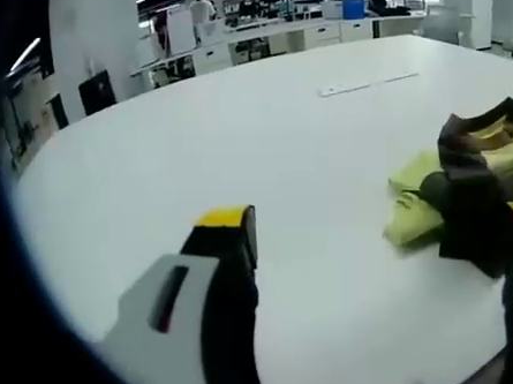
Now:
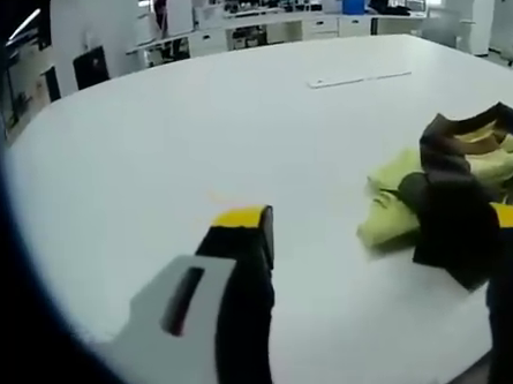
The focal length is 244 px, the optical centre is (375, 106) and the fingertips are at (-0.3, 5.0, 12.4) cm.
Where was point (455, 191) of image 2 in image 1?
[474, 187]
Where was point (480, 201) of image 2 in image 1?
[497, 196]
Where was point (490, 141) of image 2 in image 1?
[502, 135]
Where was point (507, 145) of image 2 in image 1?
out of view
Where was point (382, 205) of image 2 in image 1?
[405, 206]
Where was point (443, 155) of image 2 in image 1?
[460, 153]
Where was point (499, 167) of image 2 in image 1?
out of view
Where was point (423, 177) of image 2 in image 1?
[444, 175]
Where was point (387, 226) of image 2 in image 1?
[413, 225]
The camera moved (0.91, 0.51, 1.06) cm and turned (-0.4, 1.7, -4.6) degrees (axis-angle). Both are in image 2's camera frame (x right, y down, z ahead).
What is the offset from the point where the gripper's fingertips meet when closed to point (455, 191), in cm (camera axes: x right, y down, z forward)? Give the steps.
Same point in image 1: (474, 187)
Lens distortion: too large to triangulate
Estimated depth ≈ 16.6 cm
Right of the camera ≈ 5.9 cm
Down from the camera ≈ 6.4 cm
Offset = (right, down, depth) − fingertips = (5.9, 6.4, 16.6) − (-0.3, 5.0, 12.4) = (6.2, 1.4, 4.2) cm
Between the fingers? no
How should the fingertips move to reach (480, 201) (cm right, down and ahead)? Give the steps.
Same point in image 1: (497, 196)
Lens distortion: too large to triangulate
Estimated depth ≈ 16.0 cm
Right of the camera ≈ 7.8 cm
Down from the camera ≈ 7.1 cm
Offset = (right, down, depth) − fingertips = (7.8, 7.1, 16.0) − (-0.3, 5.0, 12.4) = (8.1, 2.1, 3.6) cm
Between the fingers? no
